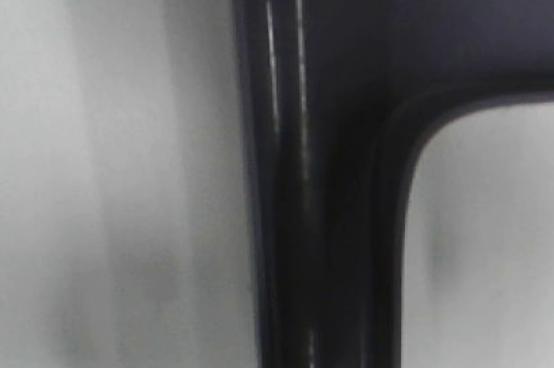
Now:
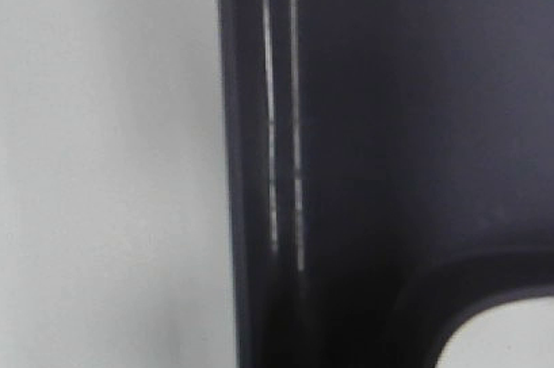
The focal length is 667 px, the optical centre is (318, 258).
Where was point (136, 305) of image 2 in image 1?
[110, 140]
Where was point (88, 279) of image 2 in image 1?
[41, 101]
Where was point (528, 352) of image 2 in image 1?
out of view
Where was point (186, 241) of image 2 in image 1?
[176, 48]
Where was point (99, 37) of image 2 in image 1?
out of view
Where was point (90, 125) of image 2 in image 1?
out of view
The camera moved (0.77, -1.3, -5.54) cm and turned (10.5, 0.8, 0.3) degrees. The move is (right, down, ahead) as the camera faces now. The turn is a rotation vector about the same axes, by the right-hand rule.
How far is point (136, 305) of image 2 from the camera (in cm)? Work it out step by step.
Match in image 1: (110, 140)
Lens distortion: small
Corrected for the turn = (110, 140) rotated by (-10.5, -0.8, -0.3) degrees = (103, 264)
Disparity in y = 264 - 305 = -41 px
Pixels from centre = 264 - 258 = 6 px
Depth = (focal length * move down - pixels from centre * move ahead) / disparity = (667 * (-1.3) - 6 * (-5.54)) / (-41) = (-867.1 - (-33.24)) / (-41) = -833.86 / (-41) = 20.3 cm
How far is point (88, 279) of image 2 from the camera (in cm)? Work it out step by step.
Match in image 1: (41, 101)
Lens distortion: small
Corrected for the turn = (41, 101) rotated by (-10.5, -0.8, -0.3) degrees = (37, 227)
Disparity in y = 227 - 279 = -52 px
Pixels from centre = 227 - 258 = -31 px
Depth = (focal length * move down - pixels from centre * move ahead) / disparity = (667 * (-1.3) - (-31) * (-5.54)) / (-52) = (-867.1 - 171.74) / (-52) = -1038.84 / (-52) = 20.0 cm
